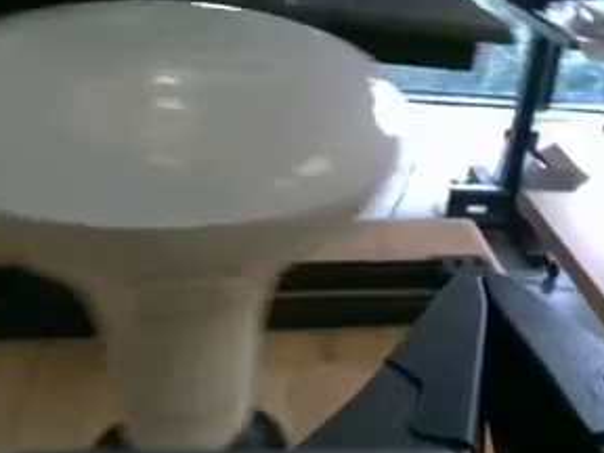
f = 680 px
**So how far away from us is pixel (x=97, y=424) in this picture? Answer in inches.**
approximately 19.1 in

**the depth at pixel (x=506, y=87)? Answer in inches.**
approximately 119.7 in

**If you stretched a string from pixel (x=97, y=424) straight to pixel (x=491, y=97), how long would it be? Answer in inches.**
approximately 113.8 in

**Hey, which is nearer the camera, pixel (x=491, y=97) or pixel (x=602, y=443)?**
pixel (x=602, y=443)

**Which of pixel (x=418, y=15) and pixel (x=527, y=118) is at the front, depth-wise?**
pixel (x=418, y=15)

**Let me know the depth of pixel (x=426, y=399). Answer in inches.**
approximately 2.6 in

